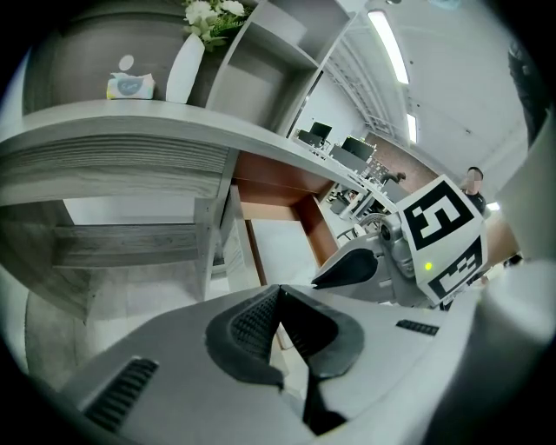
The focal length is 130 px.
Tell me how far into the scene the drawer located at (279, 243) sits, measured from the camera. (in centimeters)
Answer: 21.4 cm
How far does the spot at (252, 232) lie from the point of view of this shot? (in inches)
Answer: 7.8 in
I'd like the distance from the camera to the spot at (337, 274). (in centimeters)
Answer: 16.6 cm
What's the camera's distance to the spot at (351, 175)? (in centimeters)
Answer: 201.2 cm
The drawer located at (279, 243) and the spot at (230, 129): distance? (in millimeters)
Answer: 172 mm
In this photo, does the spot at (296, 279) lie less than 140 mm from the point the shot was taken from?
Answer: no
